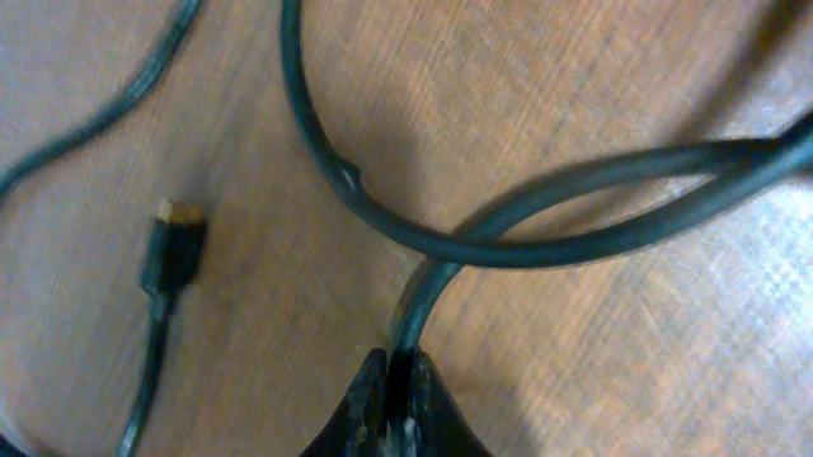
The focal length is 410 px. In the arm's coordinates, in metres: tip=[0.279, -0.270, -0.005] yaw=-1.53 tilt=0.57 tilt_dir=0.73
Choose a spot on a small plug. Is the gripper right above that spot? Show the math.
Small plug: pixel (179, 227)
Spot straight below the gripper: (411, 370)
Offset right in the picture ≈ -0.070 m
Offset up in the picture ≈ 0.034 m
Picture right, in the arm's axes = (cos(yaw), sin(yaw)) = (cos(-1.53), sin(-1.53)) = (0.041, -0.999)
Picture up, in the arm's axes = (-sin(yaw), cos(yaw)) = (0.999, 0.041)
Move = offset right × picture right + offset up × picture up = -0.070 × (0.041, -0.999) + 0.034 × (0.999, 0.041) = (0.031, 0.071) m
Target = tip + move = (0.279, -0.270) + (0.031, 0.071) = (0.310, -0.199) m
Distance to move = √(0.031² + 0.071²) = 0.077 m
Lined up (within 0.02 m)? 0.077 ≥ 0.02, so no
